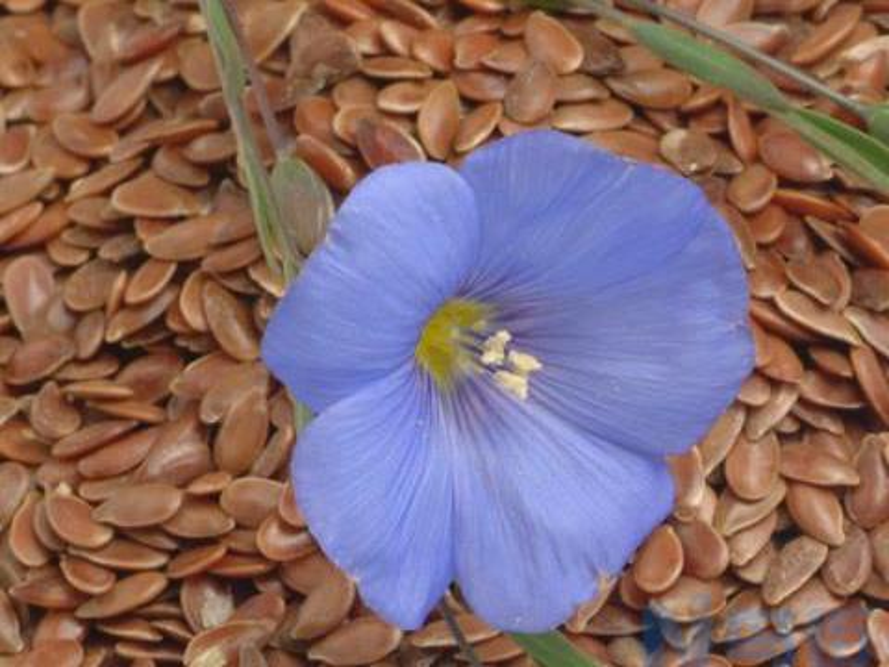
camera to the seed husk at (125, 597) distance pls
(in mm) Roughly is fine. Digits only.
160
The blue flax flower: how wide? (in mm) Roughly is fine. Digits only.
24
